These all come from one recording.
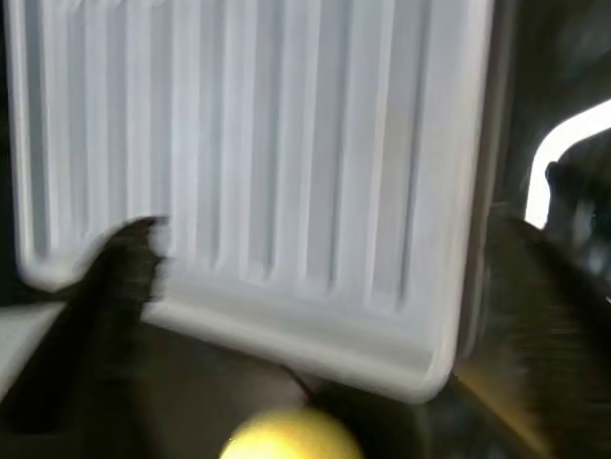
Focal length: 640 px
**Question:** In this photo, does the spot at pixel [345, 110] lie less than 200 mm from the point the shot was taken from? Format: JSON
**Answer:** {"estimate": false}

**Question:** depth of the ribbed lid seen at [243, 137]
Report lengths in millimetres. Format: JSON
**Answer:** {"estimate_mm": 301}

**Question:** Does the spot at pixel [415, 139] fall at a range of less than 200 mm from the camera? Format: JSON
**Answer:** {"estimate": false}

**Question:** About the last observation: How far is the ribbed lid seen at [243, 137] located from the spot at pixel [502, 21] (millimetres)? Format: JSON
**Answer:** {"estimate_mm": 124}

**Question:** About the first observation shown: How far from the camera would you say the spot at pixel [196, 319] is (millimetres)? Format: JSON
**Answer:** {"estimate_mm": 330}

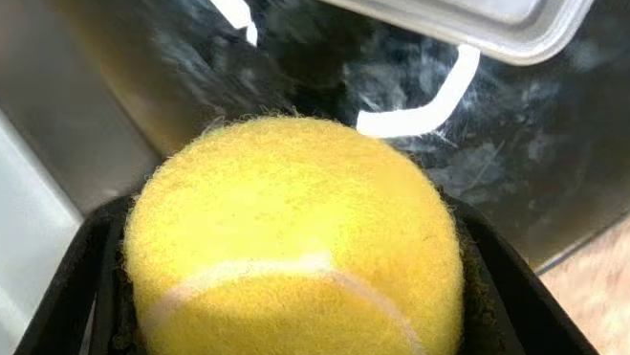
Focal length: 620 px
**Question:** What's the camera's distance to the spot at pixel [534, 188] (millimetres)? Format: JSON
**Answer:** {"estimate_mm": 254}

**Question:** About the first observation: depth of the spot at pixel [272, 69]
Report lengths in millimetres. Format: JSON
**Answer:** {"estimate_mm": 286}

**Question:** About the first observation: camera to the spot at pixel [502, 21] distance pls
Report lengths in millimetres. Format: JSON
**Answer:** {"estimate_mm": 231}

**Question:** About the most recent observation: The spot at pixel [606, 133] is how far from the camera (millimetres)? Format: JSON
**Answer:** {"estimate_mm": 244}

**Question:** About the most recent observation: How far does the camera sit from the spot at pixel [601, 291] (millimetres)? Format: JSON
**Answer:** {"estimate_mm": 783}

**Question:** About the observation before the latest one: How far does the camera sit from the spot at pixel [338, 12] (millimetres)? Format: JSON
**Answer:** {"estimate_mm": 264}

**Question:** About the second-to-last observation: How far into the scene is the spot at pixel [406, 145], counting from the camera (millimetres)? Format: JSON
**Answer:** {"estimate_mm": 258}

